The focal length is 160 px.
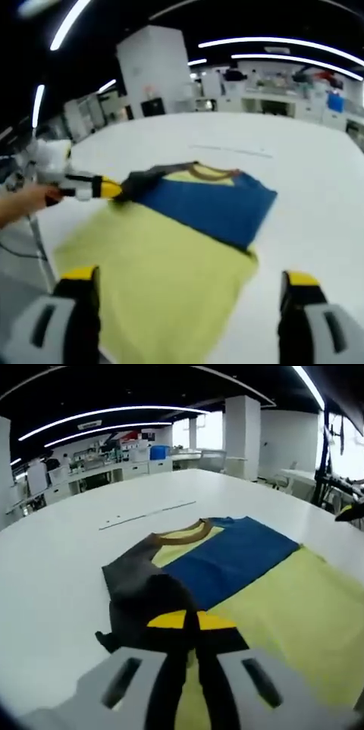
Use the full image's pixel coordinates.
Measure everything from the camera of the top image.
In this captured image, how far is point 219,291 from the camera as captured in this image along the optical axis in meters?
0.16

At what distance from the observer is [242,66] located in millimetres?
4102

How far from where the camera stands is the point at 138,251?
245 mm

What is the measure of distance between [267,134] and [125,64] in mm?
3393

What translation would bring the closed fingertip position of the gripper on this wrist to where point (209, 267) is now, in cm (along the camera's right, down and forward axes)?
(2.3, 5.3, 7.4)

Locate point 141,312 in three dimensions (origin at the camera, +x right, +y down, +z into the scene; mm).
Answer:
(-57, 174, 156)

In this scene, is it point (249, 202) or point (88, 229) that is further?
point (88, 229)

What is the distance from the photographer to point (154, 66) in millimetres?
2442

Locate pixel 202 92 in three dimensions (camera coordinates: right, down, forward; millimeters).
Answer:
(335, -1505, 2372)

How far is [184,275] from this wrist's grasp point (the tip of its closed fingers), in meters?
0.10

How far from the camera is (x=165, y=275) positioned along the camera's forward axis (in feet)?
0.66

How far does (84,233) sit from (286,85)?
15.589 ft

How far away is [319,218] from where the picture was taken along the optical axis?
0.660ft

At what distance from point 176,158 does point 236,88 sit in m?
2.21

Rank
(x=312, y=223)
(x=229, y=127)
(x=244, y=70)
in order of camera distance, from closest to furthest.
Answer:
(x=312, y=223) < (x=229, y=127) < (x=244, y=70)

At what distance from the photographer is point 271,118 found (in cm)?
68.3

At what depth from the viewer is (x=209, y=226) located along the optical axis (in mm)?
256

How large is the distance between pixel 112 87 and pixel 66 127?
201.5 centimetres

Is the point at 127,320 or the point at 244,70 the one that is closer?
the point at 127,320

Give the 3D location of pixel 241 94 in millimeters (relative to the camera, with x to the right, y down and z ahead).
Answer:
(844, -1293, 1960)

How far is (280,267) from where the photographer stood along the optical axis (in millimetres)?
164

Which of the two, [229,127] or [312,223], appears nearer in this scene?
[312,223]

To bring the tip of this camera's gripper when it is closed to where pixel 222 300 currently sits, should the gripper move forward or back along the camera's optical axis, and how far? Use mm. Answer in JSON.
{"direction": "forward", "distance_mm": 31}

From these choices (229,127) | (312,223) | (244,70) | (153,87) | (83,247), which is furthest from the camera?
(244,70)

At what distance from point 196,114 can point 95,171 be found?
734mm

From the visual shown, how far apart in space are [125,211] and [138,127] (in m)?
0.88

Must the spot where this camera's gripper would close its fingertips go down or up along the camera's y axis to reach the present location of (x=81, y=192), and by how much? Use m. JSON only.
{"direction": "up", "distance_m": 0.049}
